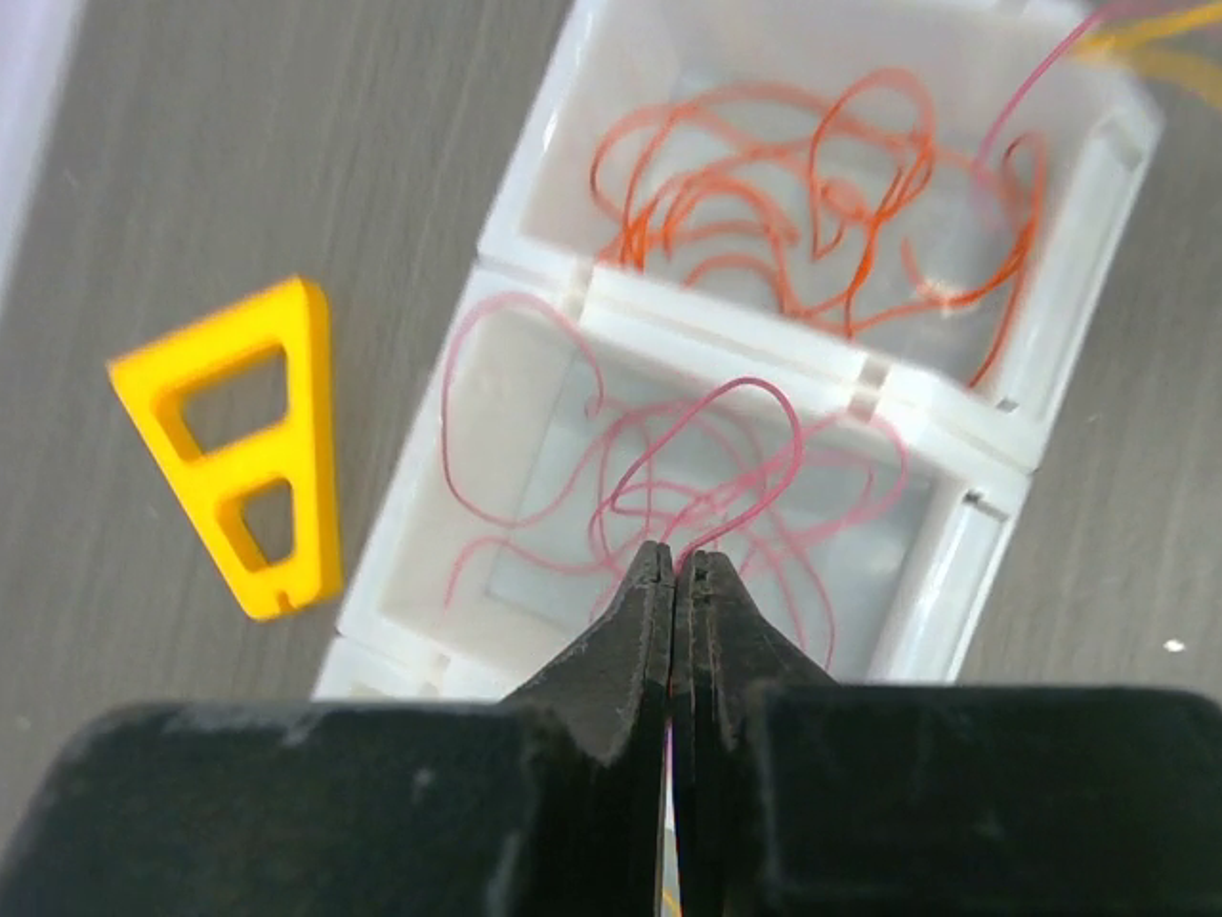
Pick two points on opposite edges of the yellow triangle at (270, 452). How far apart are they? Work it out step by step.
Physical size ≈ 12.5 cm
Endpoints: (208, 318), (335, 592)
Size in the image = √((335 - 208)² + (592 - 318)²) = 302 px
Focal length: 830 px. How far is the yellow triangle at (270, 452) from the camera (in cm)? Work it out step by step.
Depth = focal length × physical size / size in the image = 830 × 12.5 / 302 = 34.4 cm
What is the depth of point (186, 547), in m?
0.350
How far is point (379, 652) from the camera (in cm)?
24.6
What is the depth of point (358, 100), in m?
0.349
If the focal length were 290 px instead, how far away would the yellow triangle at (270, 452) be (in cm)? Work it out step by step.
Depth = focal length × physical size / size in the image = 290 × 12.5 / 302 = 12.0 cm
